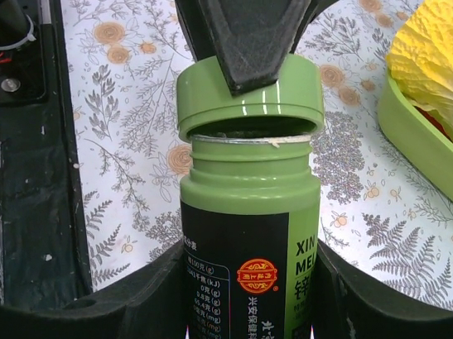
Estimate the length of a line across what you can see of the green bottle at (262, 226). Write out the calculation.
True size ~ 4.4 cm
Edge pixels: (183, 229), (317, 225)
Size in the image = sqrt((317 - 183)**2 + (229 - 225)**2) = 134 px
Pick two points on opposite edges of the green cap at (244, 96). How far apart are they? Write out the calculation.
True size ~ 4.4 cm
Edge pixels: (177, 100), (322, 92)
Size in the image = sqrt((322 - 177)**2 + (100 - 92)**2) = 145 px
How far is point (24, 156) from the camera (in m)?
0.351
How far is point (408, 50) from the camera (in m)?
0.322
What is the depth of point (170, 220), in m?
0.343
